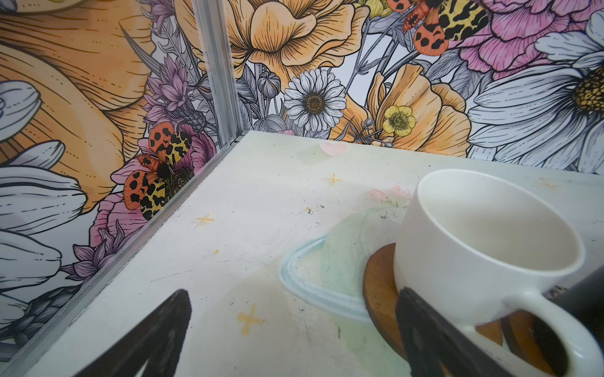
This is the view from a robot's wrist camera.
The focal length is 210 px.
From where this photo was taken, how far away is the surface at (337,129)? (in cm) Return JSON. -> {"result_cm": 44.4}
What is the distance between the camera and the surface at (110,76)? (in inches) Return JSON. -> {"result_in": 9.6}
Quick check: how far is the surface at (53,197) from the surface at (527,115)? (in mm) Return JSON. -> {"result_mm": 646}
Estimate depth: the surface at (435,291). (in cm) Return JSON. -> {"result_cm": 13.1}
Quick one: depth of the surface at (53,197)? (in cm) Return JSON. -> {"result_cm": 21.2}
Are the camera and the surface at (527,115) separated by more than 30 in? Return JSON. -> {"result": false}
